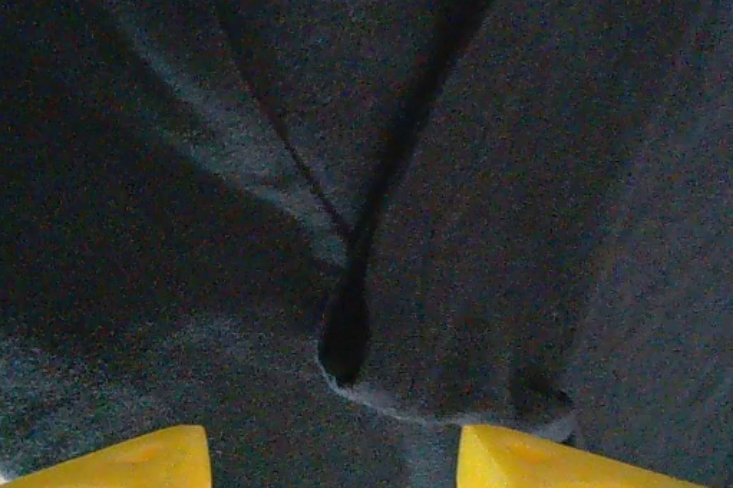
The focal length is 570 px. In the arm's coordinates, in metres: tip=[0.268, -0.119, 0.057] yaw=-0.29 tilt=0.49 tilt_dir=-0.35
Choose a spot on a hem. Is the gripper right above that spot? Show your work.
Hem: at (452, 401)
Where the gripper would land: (253, 335)
Offset right in the image ≈ 0.051 m
Offset up in the image ≈ -0.033 m
Image right, in the arm's axes = (cos(yaw), sin(yaw)) = (cos(-0.29), sin(-0.29)) = (0.958, -0.286)
Image up, in the arm's axes = (-sin(yaw), cos(yaw)) = (0.286, 0.958)
Move = offset right × image right + offset up × image up = 0.051 × (0.958, -0.286) + (-0.033) × (0.286, 0.958) = (0.039, -0.046) m
Goal = tip + move = (0.268, -0.119) + (0.039, -0.046) = (0.307, -0.165) m
Length of the move = √(0.039² + (-0.046)²) = 0.060 m
Lined up (within 0.02 m)? 0.060 ≥ 0.02, so no
